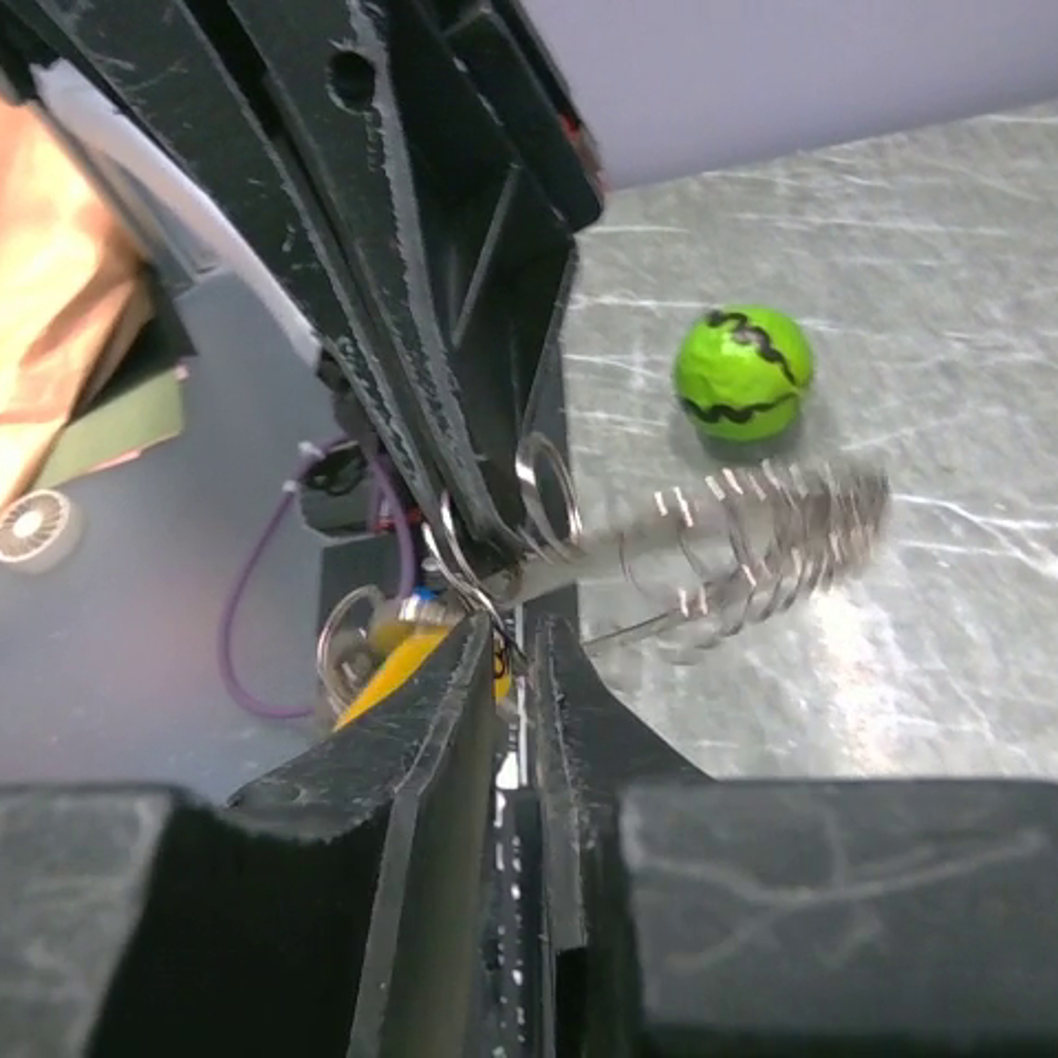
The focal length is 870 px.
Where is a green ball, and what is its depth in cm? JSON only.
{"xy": [743, 358], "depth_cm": 48.8}
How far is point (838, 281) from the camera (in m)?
0.604
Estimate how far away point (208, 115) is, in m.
0.145
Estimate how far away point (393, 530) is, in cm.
56.3
